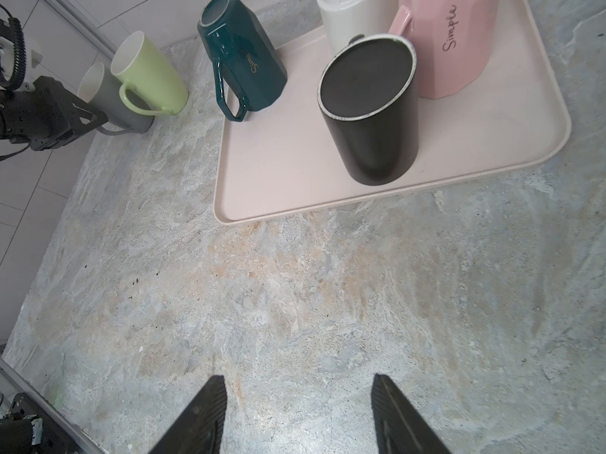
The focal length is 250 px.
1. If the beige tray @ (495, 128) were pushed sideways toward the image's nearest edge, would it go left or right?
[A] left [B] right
[B]
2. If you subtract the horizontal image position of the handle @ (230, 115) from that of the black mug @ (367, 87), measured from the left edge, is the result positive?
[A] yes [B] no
[A]
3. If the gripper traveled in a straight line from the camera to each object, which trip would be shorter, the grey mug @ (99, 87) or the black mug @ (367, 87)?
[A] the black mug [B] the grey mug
[A]
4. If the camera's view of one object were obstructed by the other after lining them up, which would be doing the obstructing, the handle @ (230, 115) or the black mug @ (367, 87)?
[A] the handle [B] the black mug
[B]
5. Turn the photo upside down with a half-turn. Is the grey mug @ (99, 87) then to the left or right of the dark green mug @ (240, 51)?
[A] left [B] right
[B]
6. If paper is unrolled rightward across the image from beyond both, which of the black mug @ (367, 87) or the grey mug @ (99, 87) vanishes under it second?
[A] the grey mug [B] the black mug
[B]
